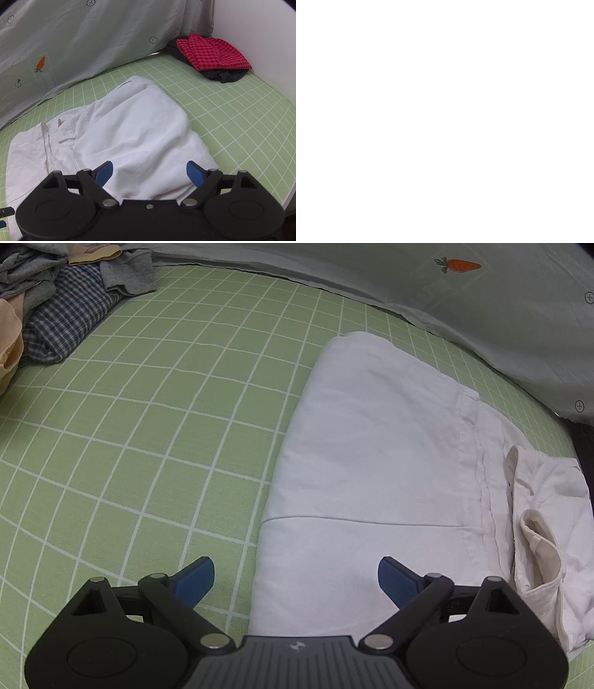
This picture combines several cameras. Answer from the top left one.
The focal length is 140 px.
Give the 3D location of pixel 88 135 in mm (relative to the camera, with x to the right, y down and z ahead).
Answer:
(-117, 13, 239)

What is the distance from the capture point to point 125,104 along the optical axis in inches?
10.48

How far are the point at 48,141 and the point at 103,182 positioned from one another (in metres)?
0.275

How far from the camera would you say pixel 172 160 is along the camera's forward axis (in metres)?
0.181

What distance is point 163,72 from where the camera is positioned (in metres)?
0.444

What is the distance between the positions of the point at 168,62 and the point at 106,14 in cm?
30.3

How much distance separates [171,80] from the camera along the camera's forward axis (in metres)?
0.409

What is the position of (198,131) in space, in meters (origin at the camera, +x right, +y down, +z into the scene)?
(0.099, 0.006, 0.275)

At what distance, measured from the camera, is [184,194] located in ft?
0.563

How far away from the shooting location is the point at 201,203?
2.13 inches

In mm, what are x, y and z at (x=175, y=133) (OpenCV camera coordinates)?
(37, 7, 205)

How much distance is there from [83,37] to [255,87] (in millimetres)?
617

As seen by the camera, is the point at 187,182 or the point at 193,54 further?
the point at 193,54

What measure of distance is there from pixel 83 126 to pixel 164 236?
10.75 inches

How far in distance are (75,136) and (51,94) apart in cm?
33.1

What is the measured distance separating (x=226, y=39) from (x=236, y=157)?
0.547 metres

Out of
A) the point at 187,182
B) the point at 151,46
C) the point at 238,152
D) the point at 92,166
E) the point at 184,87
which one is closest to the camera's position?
the point at 187,182

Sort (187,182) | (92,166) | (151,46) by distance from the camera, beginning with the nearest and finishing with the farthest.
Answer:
1. (187,182)
2. (92,166)
3. (151,46)

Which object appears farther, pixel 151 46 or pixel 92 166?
pixel 151 46

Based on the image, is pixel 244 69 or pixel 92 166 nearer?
pixel 92 166

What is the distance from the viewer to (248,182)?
0.221 ft

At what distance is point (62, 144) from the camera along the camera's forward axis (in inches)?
10.26

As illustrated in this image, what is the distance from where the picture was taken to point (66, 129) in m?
0.270
